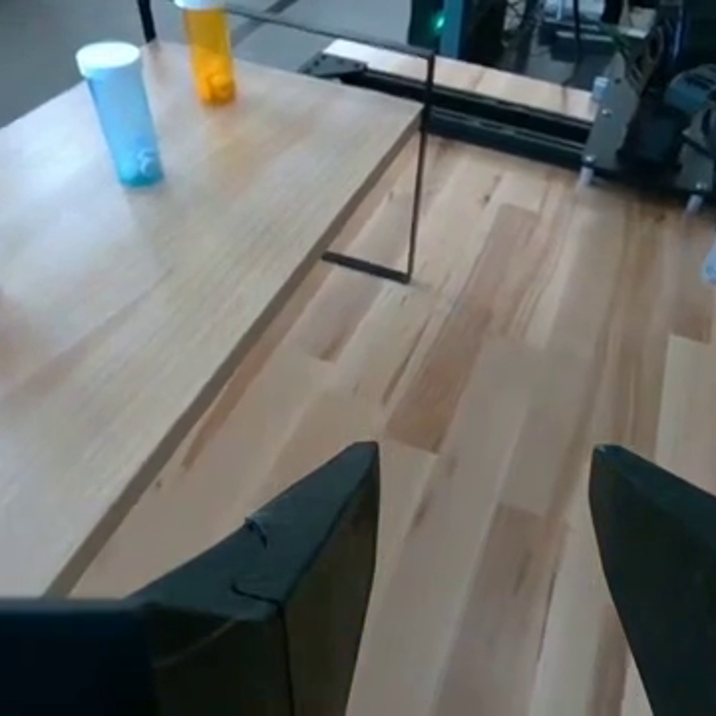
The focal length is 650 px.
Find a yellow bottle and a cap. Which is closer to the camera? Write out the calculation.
Yellow bottle: pixel (215, 62), depth ≈ 37.0 cm
Cap: pixel (108, 56), depth ≈ 28.5 cm
Comparison: 28.5 < 37.0
Closer to the camera: cap
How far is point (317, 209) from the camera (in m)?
0.325
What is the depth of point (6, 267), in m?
0.275
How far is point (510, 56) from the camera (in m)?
2.357
